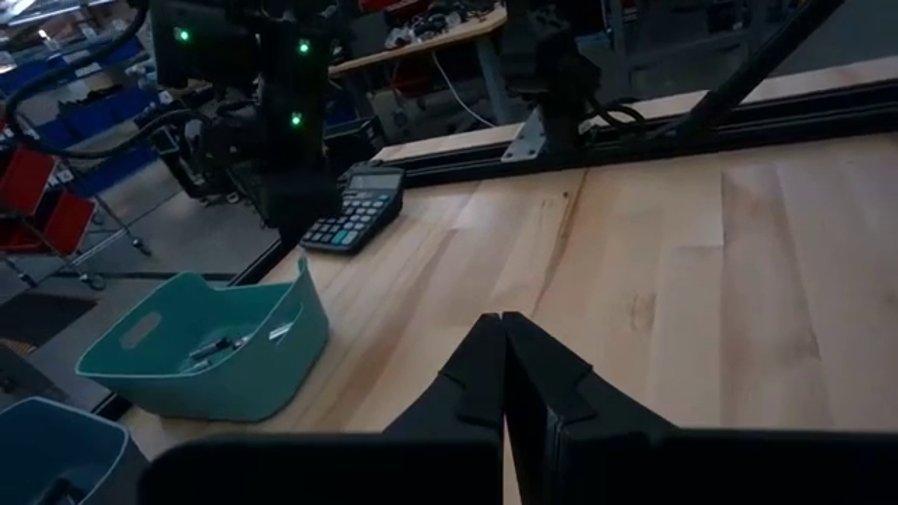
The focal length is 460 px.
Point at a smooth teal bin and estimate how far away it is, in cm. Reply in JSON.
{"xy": [191, 314], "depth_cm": 50.1}
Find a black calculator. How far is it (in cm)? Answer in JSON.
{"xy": [341, 233], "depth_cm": 58.6}
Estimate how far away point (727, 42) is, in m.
2.56
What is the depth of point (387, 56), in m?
2.55
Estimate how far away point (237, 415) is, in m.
0.37
